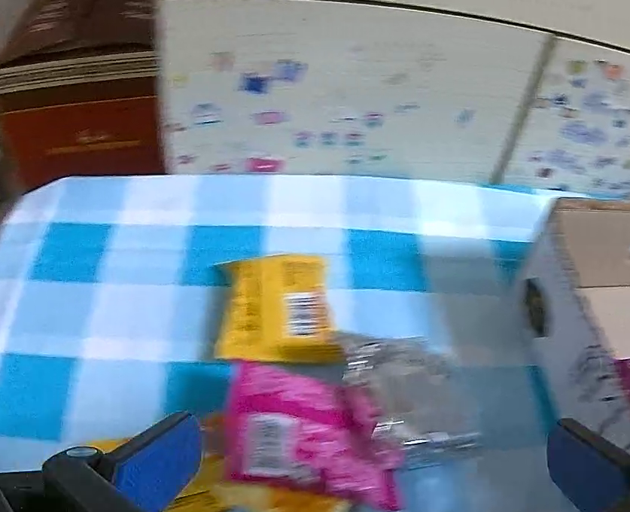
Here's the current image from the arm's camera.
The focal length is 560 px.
Checking: how far is point 449,483 from my camera right now? Report lengths in centimetres. A rough figure will do. Number only. 27
Is it point 517,243 or point 468,428 that's closer to the camera? point 468,428
What is the depth value of point 113,292? Report lengths in centimetres. A rough figure will do. Number only. 34
